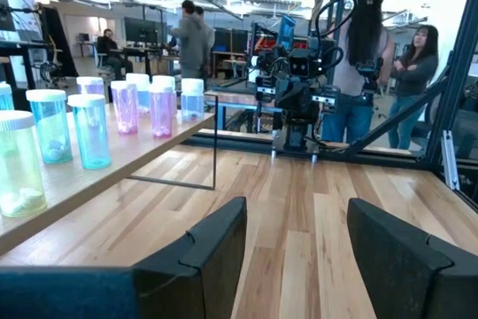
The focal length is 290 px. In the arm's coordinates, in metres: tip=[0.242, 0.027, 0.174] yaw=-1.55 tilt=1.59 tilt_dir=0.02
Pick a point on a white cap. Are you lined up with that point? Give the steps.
White cap: pixel (37, 96)
Where the gripper would land if lowered straight down: below the picture
Gap right in the picture ~ -0.209 m
Gap up in the picture ~ 0.142 m
Picture right, in the arm's axes = (cos(yaw), sin(yaw)) = (cos(-1.55), sin(-1.55)) = (0.021, -1.000)
Picture up, in the arm's axes = (-sin(yaw), cos(yaw)) = (1.000, 0.021)
Move = gap right * picture right + gap up * picture up = -0.209 * (0.021, -1.000) + 0.142 * (1.000, 0.021) = (0.138, 0.212) m
Target = tip + move = (0.242, 0.027) + (0.138, 0.212) = (0.380, 0.239) m
Distance to move = sqrt(0.138**2 + 0.212**2) = 0.253 m
Lined up (within 0.02 m)? 0.253 >= 0.02, so no
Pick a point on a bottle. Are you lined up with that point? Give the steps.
Bottle: pixel (15, 172)
Where the gripper would land if lowered straight down: below the picture
Gap right in the picture ~ -0.166 m
Gap up in the picture ~ 0.062 m
Picture right, in the arm's axes = (cos(yaw), sin(yaw)) = (cos(-1.55), sin(-1.55)) = (0.021, -1.000)
Picture up, in the arm's axes = (-sin(yaw), cos(yaw)) = (1.000, 0.021)
Move = gap right * picture right + gap up * picture up = -0.166 * (0.021, -1.000) + 0.062 * (1.000, 0.021) = (0.059, 0.167) m
Target = tip + move = (0.242, 0.027) + (0.059, 0.167) = (0.301, 0.194) m
Distance to move = sqrt(0.059**2 + 0.167**2) = 0.177 m
Lined up (within 0.02 m)? 0.177 >= 0.02, so no
